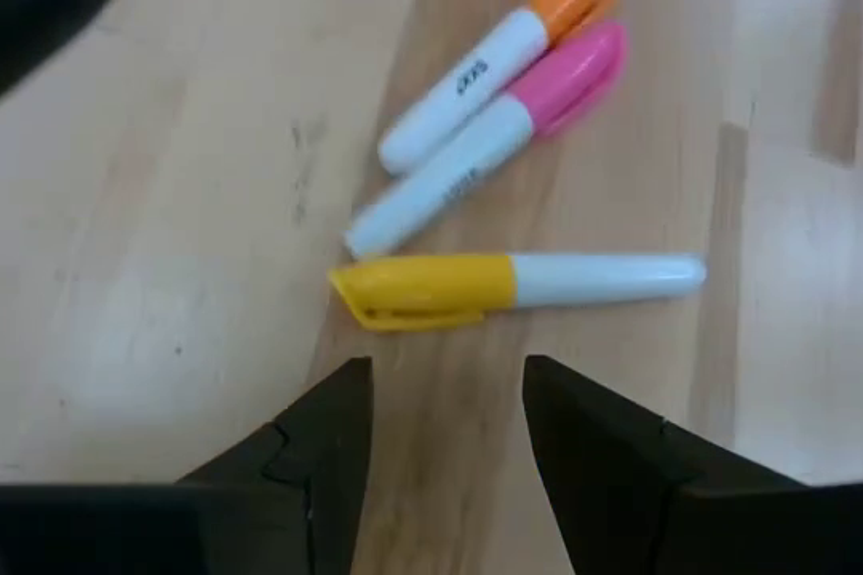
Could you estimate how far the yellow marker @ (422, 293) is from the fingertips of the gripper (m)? About 0.020 m
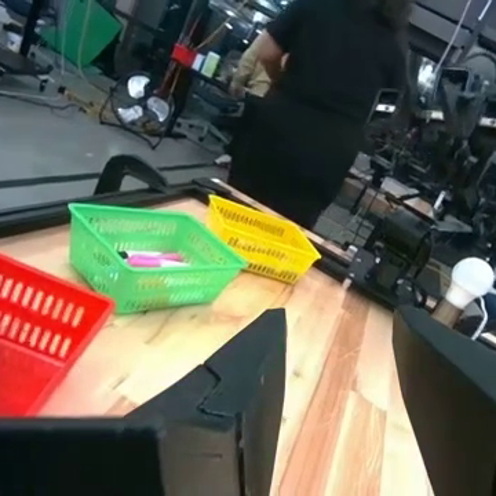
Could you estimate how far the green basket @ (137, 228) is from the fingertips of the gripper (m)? About 0.418 m
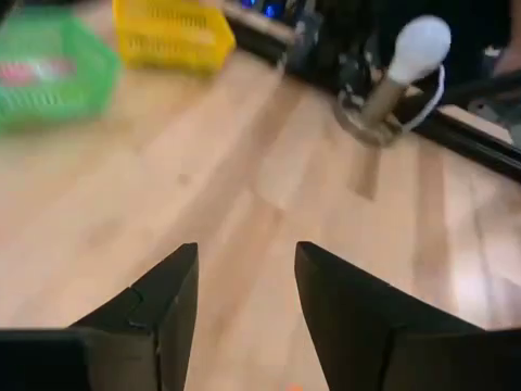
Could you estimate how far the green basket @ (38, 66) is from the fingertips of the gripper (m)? About 0.373 m
